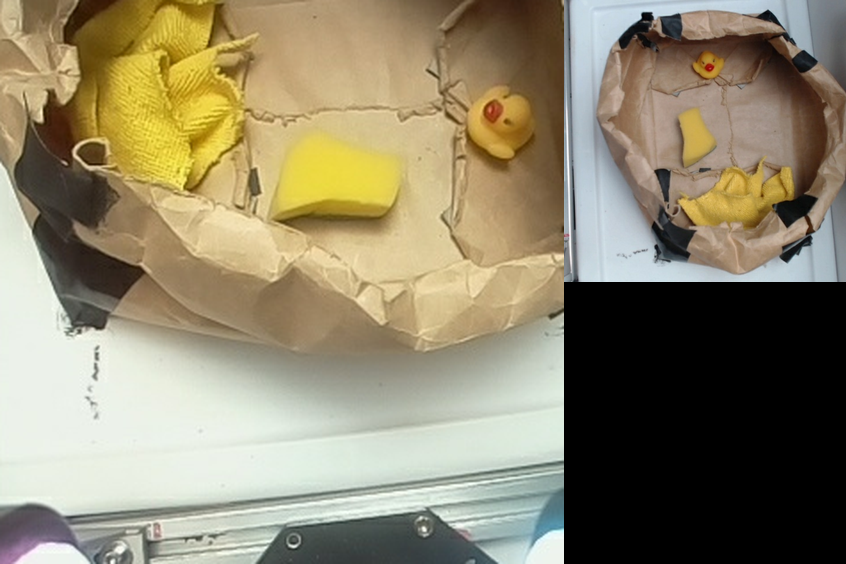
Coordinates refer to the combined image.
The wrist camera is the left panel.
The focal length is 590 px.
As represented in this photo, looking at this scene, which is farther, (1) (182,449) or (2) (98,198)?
(1) (182,449)

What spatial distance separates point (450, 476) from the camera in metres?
0.282

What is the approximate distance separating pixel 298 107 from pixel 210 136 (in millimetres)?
48

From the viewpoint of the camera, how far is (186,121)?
0.294m

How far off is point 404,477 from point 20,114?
22.7cm

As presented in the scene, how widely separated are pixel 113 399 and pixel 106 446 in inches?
0.93

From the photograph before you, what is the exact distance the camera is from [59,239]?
220mm

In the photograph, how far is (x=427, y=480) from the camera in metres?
0.282

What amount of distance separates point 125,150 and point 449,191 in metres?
0.158

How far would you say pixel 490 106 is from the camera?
278 millimetres

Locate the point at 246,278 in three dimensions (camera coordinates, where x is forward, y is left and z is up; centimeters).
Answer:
(18.2, 1.1, 0.1)

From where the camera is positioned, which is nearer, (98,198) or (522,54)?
(98,198)

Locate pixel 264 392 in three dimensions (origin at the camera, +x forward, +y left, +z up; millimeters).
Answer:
(290, 9, -55)

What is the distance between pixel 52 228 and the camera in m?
0.214

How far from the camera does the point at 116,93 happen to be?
0.276 metres

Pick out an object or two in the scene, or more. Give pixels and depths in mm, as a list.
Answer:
- white desk (340, 415): 286 mm

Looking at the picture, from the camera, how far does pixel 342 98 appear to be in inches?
12.23
